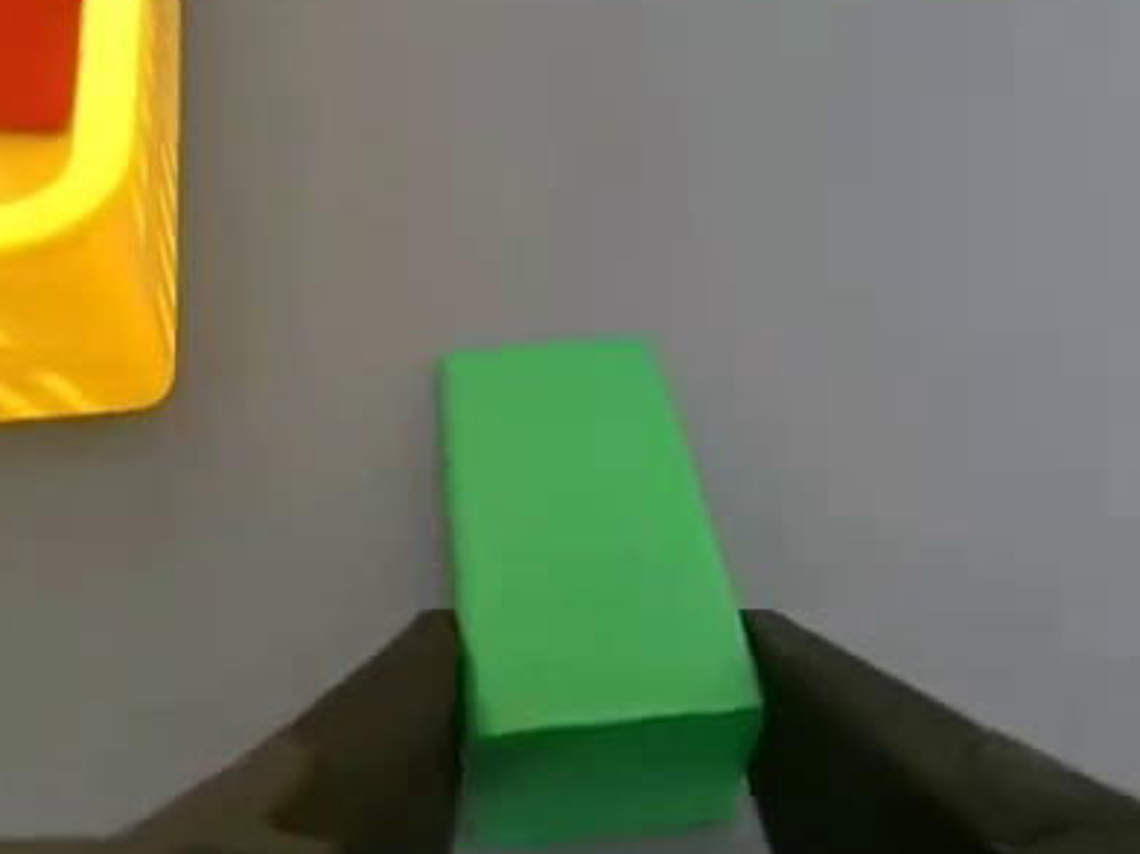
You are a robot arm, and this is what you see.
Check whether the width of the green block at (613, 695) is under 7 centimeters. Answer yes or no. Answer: yes
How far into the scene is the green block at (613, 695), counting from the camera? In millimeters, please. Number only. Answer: 93
